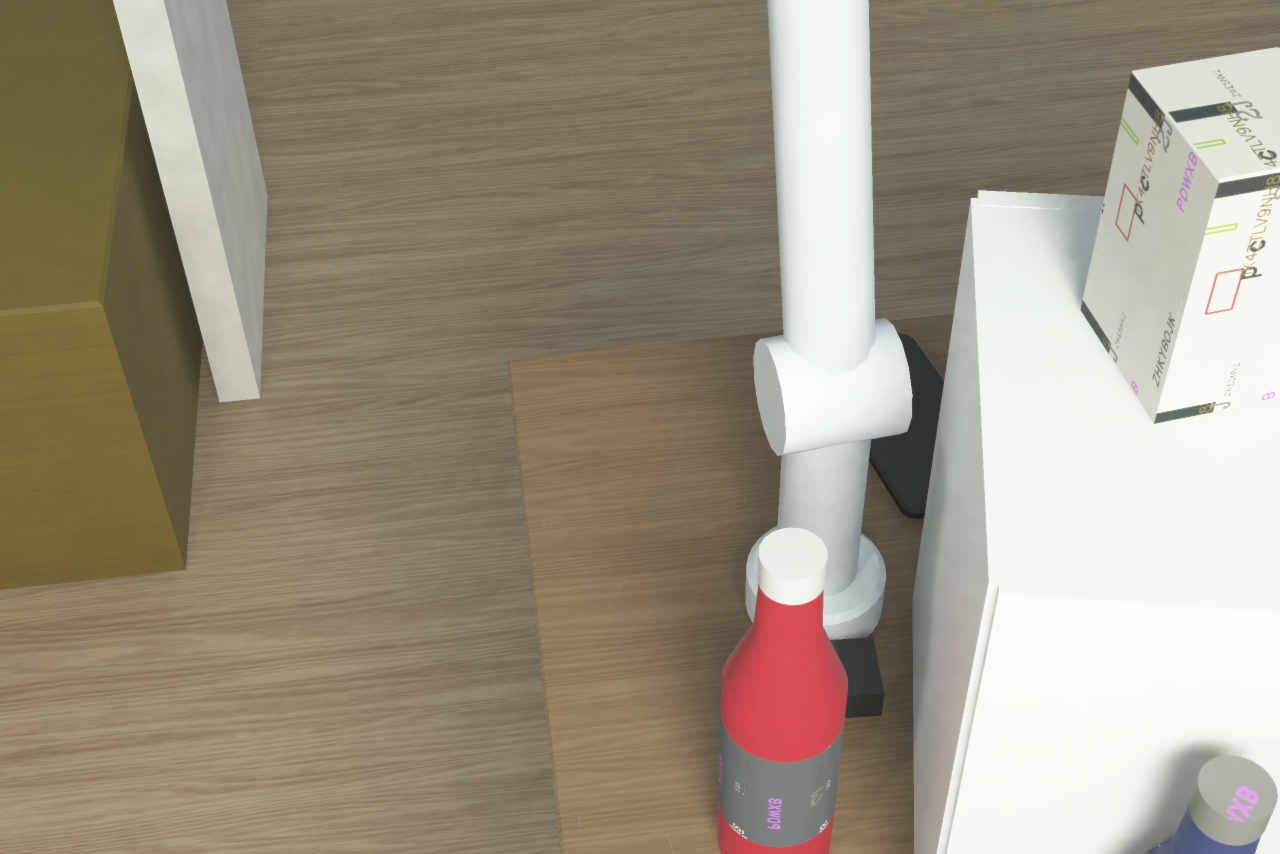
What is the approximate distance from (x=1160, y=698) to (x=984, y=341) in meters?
0.17

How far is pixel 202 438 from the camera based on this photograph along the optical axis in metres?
2.08

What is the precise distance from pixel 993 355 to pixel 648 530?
374 millimetres

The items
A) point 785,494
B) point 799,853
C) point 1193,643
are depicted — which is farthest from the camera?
point 785,494

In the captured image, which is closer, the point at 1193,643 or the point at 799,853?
the point at 1193,643

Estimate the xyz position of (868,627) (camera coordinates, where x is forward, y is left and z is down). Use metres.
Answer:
(1.007, -0.132, 0.116)

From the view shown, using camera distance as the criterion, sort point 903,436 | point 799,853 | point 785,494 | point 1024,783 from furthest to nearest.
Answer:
point 903,436 > point 785,494 > point 799,853 > point 1024,783

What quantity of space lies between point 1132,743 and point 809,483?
263 millimetres

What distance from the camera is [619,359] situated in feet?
3.90

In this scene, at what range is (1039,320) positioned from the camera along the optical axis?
2.502ft

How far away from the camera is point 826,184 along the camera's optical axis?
0.83 m

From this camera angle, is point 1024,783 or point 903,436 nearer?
point 1024,783

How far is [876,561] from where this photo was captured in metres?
1.01

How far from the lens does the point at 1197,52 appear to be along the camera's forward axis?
2.61 metres

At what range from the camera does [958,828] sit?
771 millimetres

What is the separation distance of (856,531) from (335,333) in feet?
4.43

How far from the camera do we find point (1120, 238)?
0.71 metres

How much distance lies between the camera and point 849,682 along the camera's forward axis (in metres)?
0.97

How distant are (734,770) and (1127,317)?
29.2 centimetres

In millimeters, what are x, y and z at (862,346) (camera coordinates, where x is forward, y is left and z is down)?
(877, -112, -40)

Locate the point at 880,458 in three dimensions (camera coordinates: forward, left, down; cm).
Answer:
(110.7, -15.3, 2.0)

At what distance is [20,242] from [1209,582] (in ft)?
4.48
